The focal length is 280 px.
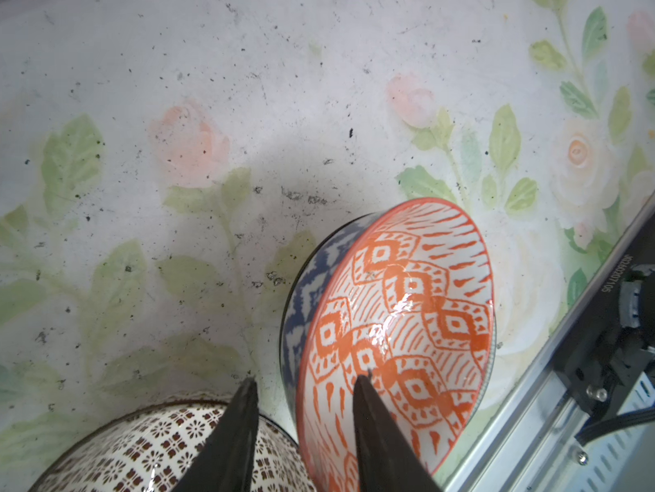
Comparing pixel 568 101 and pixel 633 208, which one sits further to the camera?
pixel 633 208

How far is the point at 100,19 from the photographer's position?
0.476 ft

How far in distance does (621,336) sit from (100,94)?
1.369ft

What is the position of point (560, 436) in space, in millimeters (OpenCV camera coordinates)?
(189, 145, 246)

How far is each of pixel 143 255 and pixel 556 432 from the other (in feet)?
1.102

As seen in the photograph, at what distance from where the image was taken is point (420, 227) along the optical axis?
13.5 centimetres

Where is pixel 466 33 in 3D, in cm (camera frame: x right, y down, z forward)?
(11.0, -15.8, 22.4)

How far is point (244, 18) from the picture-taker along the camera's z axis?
17.0 cm

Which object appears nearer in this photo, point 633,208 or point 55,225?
point 55,225

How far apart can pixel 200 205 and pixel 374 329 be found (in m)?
0.125

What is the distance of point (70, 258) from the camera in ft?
0.461

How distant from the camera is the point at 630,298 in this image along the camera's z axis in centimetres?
24.8

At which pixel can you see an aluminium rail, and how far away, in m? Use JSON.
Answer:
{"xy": [530, 378], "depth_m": 0.239}

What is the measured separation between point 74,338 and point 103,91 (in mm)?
130

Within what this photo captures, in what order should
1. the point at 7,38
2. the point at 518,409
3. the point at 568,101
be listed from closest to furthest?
the point at 7,38 < the point at 518,409 < the point at 568,101

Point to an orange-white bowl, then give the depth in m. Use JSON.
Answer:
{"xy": [413, 306], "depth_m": 0.167}

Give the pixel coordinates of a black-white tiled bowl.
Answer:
(136, 451)

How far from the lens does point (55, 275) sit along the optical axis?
13.9 cm

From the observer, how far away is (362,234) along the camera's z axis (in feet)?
0.293

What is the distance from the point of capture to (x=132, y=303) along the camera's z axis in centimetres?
15.0
